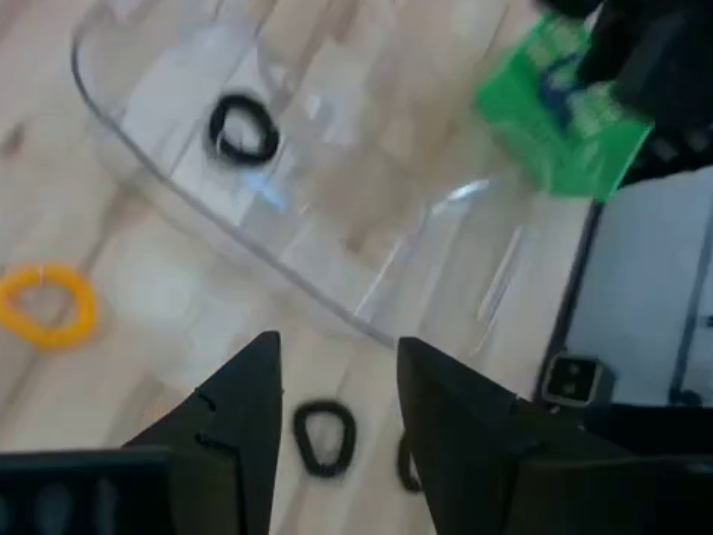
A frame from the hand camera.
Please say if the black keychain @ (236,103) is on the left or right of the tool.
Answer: The black keychain @ (236,103) lies to the gripper's left.
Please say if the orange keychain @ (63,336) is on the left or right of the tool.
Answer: The orange keychain @ (63,336) lies to the gripper's left.
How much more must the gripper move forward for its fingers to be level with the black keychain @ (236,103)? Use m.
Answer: For the fingertips to be even with the black keychain @ (236,103), the arm must advance 0.250 m.
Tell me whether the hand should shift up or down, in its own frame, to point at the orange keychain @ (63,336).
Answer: To aim directly at the orange keychain @ (63,336), the end effector must shift, in its own frame, down.
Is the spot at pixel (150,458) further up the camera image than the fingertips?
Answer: No.
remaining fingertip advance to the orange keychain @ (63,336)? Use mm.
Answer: In the pointing direction, the distance still to close between the jaws and the orange keychain @ (63,336) is 149 mm.
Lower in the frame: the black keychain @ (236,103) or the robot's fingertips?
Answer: In the frame, the robot's fingertips appear lower than the black keychain @ (236,103).
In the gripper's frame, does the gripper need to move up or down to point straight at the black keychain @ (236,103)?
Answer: In the end effector's frame, pointing straight at the black keychain @ (236,103) requires the gripper to move up.
